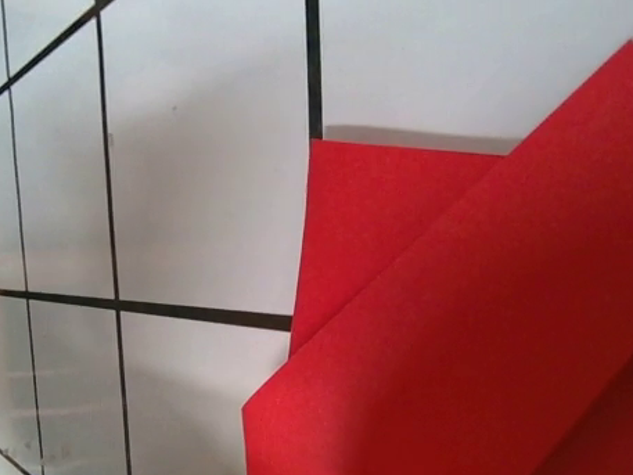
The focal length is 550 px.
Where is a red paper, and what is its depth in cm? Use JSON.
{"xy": [438, 389], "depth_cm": 9.2}
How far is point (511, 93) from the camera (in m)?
0.083
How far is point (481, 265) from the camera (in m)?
0.085
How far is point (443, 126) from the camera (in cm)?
9.3
